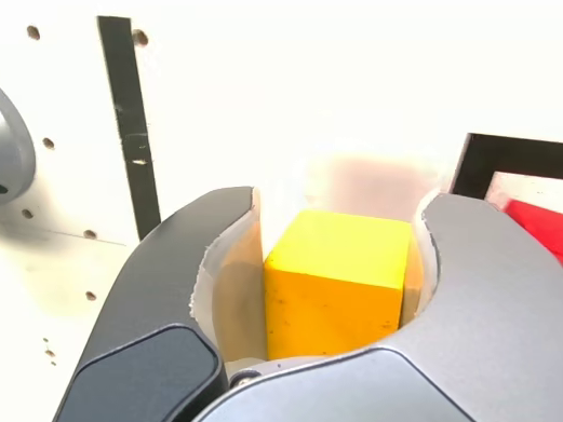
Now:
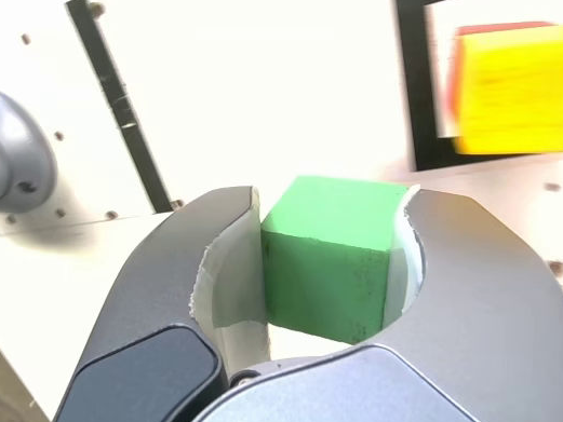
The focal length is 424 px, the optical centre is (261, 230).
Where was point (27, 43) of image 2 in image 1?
[34, 38]
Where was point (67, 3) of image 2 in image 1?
[99, 17]
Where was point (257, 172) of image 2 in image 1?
[268, 248]
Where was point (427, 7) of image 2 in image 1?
[498, 173]
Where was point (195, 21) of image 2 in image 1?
[252, 93]
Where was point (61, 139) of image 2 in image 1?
[50, 147]
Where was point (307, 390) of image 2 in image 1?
on the gripper
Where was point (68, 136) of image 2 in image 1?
[60, 146]
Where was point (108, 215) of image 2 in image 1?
[88, 233]
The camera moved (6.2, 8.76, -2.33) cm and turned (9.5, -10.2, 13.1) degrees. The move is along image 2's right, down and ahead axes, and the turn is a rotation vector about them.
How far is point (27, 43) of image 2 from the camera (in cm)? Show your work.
Same point in image 1: (34, 38)
Lens distortion: small
Corrected for the turn = (34, 38) rotated by (-9.5, 10.2, -13.1) degrees = (106, 169)
Parallax in y = 169 - 43 = 126 px
Pixels from centre = 169 - 230 = -61 px
Depth = (focal length × move down - pixels from centre × move ahead) / parallax = (424 × 8.76 - (-61) × (-2.33)) / 126 = (3714.24 - 142.13) / 126 = 3572.11 / 126 = 28.4 cm
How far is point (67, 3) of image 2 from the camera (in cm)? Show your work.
Same point in image 1: (99, 17)
Lens distortion: small
Corrected for the turn = (99, 17) rotated by (-9.5, 10.2, -13.1) degrees = (156, 136)
Parallax in y = 136 - 3 = 133 px
Pixels from centre = 136 - 230 = -94 px
Depth = (focal length × move down - pixels from centre × move ahead) / parallax = (424 × 8.76 - (-94) × (-2.33)) / 133 = (3714.24 - 219.02) / 133 = 3495.22 / 133 = 26.3 cm
